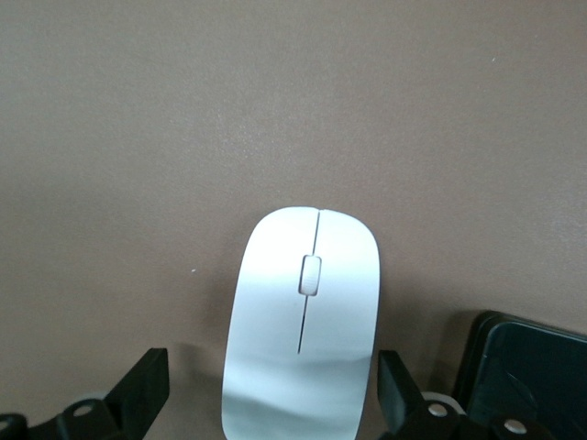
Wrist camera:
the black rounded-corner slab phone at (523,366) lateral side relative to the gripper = right
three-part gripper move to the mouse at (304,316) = 14 millimetres right, 27 millimetres up, 20 millimetres back
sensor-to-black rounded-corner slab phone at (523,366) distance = 148 millimetres
